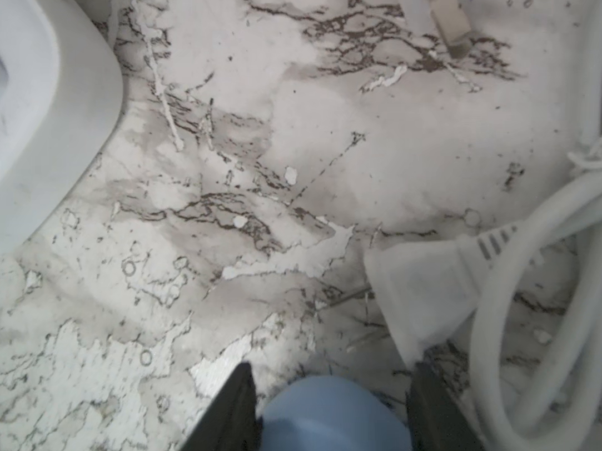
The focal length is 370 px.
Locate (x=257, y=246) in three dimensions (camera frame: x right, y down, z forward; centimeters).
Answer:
(-1.4, 0.6, 13.1)

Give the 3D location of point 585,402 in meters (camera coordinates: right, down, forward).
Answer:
(0.076, 0.044, 0.098)

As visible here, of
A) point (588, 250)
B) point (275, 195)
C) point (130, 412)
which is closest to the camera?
point (588, 250)

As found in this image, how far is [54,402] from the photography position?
6.31 inches

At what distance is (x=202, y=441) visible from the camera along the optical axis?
7.6 cm

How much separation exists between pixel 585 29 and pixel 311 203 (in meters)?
0.10

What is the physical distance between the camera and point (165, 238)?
14.2 centimetres

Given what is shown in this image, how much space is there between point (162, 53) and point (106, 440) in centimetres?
13.4

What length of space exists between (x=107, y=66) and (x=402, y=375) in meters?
0.14

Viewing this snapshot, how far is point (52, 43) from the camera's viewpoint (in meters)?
0.12

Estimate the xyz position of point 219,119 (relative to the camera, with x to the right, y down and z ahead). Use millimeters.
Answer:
(-29, -36, 134)

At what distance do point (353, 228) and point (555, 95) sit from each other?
70 millimetres

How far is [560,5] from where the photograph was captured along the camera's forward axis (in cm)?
9.5

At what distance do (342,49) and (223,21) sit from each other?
0.153 ft

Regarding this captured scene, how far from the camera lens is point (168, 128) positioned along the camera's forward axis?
0.14 m

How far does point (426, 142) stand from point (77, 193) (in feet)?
0.44

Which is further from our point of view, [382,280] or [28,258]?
[28,258]

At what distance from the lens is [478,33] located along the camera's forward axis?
10.3cm

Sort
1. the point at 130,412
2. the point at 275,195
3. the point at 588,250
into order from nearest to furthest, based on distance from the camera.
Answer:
the point at 588,250
the point at 275,195
the point at 130,412

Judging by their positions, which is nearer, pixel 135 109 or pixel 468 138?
pixel 468 138

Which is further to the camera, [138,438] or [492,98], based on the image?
[138,438]

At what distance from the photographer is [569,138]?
0.10 m

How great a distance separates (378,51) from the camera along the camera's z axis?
0.374ft
